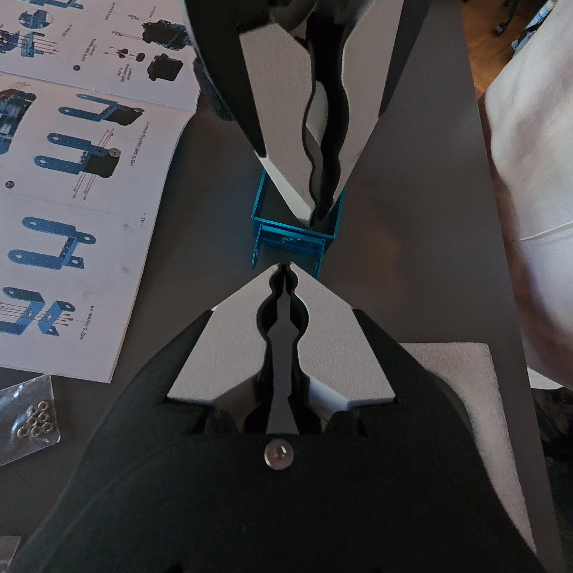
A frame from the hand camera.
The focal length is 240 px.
<question>Give the depth of the open instruction booklet at column 77, row 198 relative to the camera. Measure in centimetres.</question>
<answer>16.2</answer>
<question>Give the depth of the dark tabletop at column 418, row 217 relative to the camera. Measure in centimetres.</question>
<answer>19.0</answer>
<question>Give the depth of the surface at column 164, row 396 relative to the camera. Measure in centimetres.</question>
<answer>6.5</answer>
<question>Give the depth of the surface at column 468, row 88 relative to the camera. Measure in centimetres.</question>
<answer>22.5</answer>
<question>Give the depth of the surface at column 358, row 239 relative to the camera. Measure in centimetres.</question>
<answer>18.2</answer>
<question>Give the depth of the surface at column 68, row 91 relative to the camera. Measure in centimetres.</question>
<answer>18.0</answer>
<question>Find the depth of the surface at column 527, row 179. Measure in centimetres.</question>
<answer>19.2</answer>
<question>Distance of the surface at column 259, row 559 relative to the surface at column 68, row 91? Measure in centimetres.</question>
<answer>28.5</answer>
